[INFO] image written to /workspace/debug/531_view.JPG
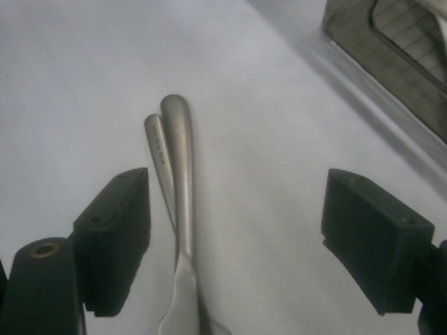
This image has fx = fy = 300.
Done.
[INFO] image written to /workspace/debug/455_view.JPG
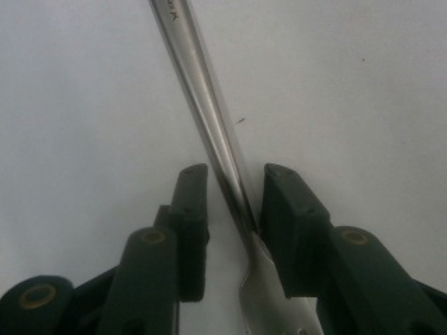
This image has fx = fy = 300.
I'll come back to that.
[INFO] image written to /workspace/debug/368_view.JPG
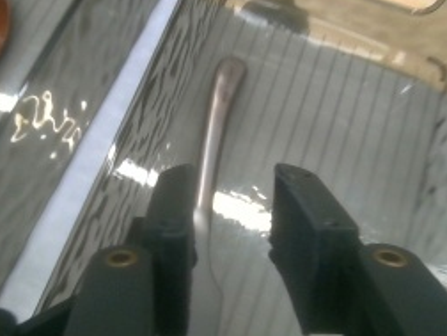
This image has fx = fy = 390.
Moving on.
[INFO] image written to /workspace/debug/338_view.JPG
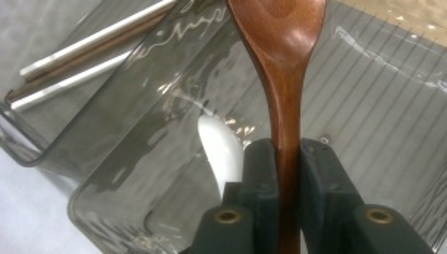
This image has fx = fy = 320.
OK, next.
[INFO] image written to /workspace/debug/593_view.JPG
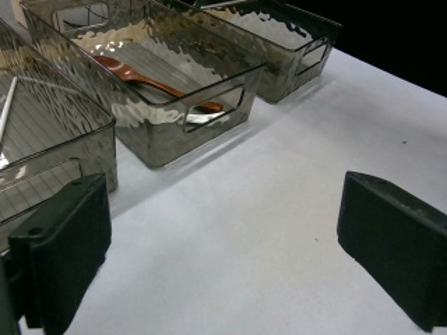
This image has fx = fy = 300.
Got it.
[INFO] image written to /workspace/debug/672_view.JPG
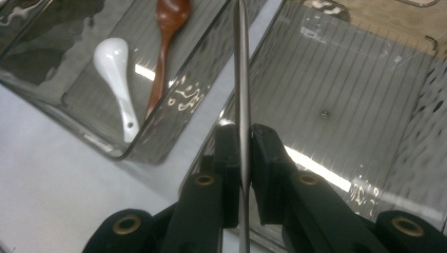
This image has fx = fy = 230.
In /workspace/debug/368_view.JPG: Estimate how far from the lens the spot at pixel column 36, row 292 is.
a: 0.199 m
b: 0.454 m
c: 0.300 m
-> a
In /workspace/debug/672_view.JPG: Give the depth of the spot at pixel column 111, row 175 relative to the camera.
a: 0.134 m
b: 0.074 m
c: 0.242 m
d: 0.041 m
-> c
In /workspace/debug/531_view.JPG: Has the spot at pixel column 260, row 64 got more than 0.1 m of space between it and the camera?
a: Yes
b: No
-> a
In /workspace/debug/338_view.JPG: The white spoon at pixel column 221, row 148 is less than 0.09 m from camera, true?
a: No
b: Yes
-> a
